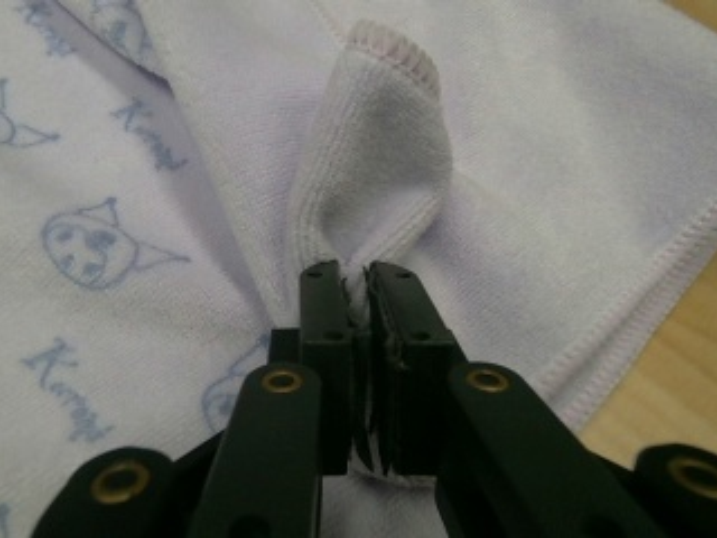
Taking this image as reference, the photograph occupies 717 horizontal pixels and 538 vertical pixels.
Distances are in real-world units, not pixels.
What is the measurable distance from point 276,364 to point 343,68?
0.203ft

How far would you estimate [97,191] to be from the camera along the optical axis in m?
0.13

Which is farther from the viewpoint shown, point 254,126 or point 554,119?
point 554,119

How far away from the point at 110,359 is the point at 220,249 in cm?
3.7

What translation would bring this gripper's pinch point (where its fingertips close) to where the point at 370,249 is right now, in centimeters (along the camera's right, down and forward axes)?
(0.4, -1.1, 0.1)

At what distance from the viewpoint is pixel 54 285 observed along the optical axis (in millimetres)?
108

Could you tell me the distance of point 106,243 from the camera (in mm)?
116

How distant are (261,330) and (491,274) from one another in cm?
5.9

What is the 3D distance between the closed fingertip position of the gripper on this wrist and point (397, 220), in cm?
2.2

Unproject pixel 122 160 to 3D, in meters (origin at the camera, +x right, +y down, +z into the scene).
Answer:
(-0.070, -0.032, 0.138)

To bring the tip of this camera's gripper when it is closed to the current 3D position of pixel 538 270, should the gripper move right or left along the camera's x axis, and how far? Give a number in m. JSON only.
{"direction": "right", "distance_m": 0.046}

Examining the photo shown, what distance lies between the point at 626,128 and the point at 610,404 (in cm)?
9.9

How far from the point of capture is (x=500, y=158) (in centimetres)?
16.3

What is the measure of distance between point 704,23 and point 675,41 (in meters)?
0.03

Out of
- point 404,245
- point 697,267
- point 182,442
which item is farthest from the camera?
point 697,267

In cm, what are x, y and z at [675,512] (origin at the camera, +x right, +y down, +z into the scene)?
(3.4, 2.6, 5.5)

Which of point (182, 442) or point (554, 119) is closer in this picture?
point (182, 442)

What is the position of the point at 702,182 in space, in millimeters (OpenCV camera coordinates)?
(107, -27, 163)

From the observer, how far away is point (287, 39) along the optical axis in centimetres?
16.6

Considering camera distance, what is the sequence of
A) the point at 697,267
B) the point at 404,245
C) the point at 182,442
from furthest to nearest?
the point at 697,267 → the point at 404,245 → the point at 182,442

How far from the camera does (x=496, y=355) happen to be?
0.12 metres

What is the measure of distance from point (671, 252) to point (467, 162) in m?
0.06

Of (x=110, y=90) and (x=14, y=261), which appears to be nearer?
(x=14, y=261)

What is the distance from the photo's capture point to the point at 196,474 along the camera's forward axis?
63mm

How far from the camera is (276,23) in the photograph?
0.17 m

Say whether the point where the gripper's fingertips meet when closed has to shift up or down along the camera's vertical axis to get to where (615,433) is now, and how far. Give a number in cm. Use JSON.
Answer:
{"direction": "down", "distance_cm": 3.4}

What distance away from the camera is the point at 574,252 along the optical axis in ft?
0.44
